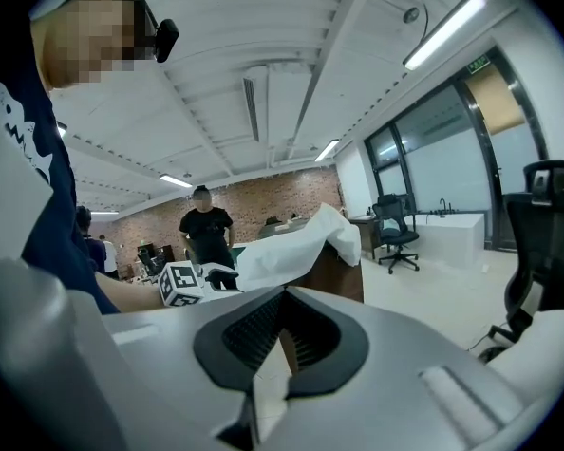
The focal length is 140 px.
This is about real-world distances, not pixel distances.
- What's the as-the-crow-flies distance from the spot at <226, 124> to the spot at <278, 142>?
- 1.03 meters
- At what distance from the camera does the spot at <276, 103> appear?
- 1.45 meters
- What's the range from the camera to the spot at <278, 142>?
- 2.56 meters
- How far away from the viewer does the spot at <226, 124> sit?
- 2.08 meters
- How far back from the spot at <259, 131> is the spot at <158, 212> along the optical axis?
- 1.96 meters
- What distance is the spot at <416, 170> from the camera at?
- 2.05 meters
